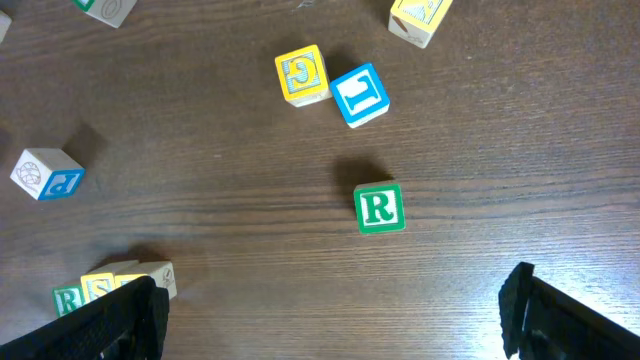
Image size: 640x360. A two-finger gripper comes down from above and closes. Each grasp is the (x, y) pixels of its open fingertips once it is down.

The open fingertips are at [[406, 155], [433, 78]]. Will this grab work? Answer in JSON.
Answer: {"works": false, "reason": "misses"}

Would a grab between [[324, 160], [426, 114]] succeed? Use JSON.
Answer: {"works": false, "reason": "slips"}

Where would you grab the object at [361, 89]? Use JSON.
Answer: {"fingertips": [[287, 122], [397, 96]]}

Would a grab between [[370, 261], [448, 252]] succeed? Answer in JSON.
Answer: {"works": false, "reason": "misses"}

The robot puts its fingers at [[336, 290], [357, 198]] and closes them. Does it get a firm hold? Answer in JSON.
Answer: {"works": false, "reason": "finger_hits_object"}

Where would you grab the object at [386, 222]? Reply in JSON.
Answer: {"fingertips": [[343, 208], [415, 198]]}

